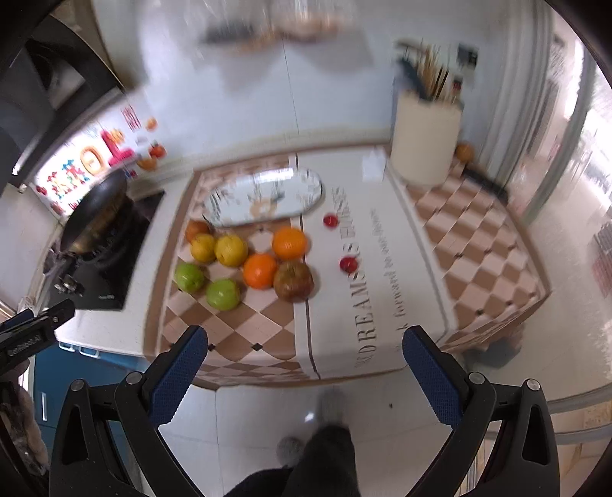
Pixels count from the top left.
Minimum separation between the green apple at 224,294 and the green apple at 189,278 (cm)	3 cm
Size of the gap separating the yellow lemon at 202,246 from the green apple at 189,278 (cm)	2 cm
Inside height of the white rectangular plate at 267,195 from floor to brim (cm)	2 cm
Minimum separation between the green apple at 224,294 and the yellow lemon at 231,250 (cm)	4 cm
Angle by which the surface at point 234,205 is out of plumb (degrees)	89 degrees
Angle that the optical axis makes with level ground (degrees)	54 degrees
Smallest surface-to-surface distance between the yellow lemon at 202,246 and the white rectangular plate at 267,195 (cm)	5 cm
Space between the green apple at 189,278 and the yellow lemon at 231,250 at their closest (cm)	4 cm
